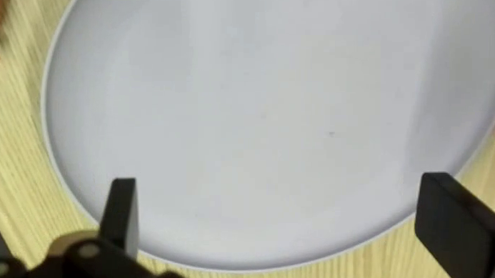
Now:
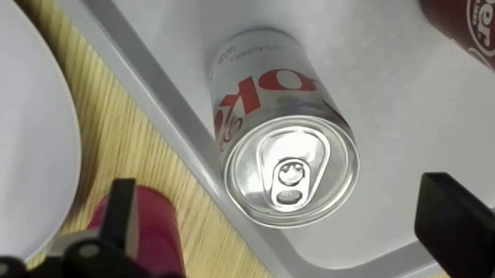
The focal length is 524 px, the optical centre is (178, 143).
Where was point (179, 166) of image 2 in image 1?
out of view
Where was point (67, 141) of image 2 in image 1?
[489, 47]
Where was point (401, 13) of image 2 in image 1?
out of view
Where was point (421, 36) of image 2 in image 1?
out of view
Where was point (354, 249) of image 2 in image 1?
out of view
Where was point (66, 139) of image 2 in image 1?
[489, 45]
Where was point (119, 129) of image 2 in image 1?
out of view
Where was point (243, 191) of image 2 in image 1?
out of view
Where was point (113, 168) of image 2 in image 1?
out of view
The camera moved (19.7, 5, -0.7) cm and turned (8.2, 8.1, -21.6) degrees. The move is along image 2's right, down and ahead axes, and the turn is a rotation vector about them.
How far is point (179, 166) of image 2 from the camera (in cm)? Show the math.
Match in image 1: out of view, so can't triangulate
Depth ≈ 33.6 cm
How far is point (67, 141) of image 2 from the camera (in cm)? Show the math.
Match in image 1: (489, 47)
Lens distortion: small
With the camera's turn undone = (489, 47) rotated by (-8.2, -8.1, 21.6) degrees = (396, 224)
Disparity in x = 396 - 67 = 329 px
Pixels from centre = 396 - 178 = 218 px
Depth = (focal length × move right - pixels from centre × move ahead) / disparity = (524 × 19.7 - 218 × (-0.7)) / 329 = (10322.8 - (-152.6)) / 329 = 10475.4 / 329 = 31.8 cm
